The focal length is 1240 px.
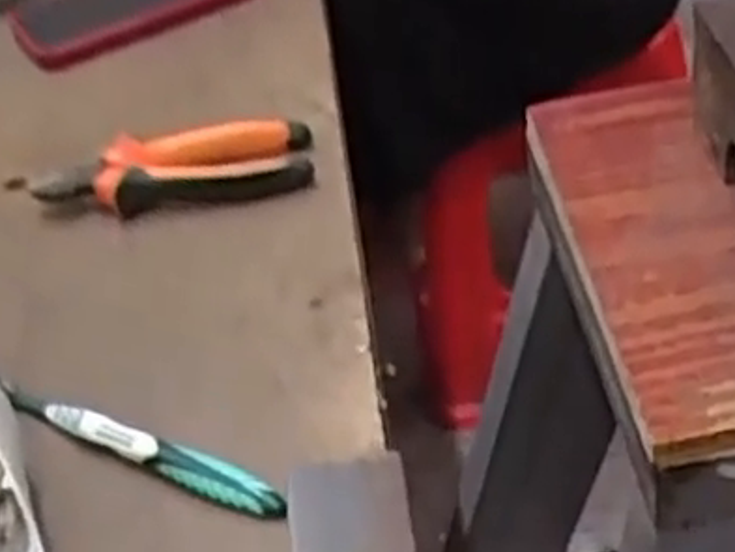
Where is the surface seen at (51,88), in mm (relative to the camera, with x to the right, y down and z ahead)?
(-202, -119, 826)

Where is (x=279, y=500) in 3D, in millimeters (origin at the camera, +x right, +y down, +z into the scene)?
(-36, 93, 511)

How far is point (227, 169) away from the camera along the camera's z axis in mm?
696

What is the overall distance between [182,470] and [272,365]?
0.080m

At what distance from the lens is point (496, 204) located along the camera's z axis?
4.729 ft

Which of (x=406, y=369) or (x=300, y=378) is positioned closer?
(x=300, y=378)

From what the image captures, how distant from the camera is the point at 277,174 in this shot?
0.696 meters

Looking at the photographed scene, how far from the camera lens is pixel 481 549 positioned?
108.5 cm

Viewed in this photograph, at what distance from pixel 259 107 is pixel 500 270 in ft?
2.364

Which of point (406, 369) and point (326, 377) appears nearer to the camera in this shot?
point (326, 377)

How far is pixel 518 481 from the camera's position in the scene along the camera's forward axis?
1.035 m

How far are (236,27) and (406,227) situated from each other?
62.7cm

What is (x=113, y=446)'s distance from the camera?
1.810 feet

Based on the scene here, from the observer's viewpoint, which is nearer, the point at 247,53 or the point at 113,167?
the point at 113,167

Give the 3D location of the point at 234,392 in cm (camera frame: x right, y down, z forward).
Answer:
(-6.1, 5.4, 57.3)

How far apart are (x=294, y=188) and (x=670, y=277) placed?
212 millimetres

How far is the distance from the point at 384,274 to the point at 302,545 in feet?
3.273

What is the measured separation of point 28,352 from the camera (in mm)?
606

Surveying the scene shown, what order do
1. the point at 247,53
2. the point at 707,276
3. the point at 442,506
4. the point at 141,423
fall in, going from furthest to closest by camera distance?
the point at 442,506
the point at 247,53
the point at 707,276
the point at 141,423

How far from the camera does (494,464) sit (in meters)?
0.990

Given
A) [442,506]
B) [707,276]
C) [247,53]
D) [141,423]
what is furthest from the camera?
[442,506]

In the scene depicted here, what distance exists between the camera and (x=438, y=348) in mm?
1522

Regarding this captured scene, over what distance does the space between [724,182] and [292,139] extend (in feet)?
0.810
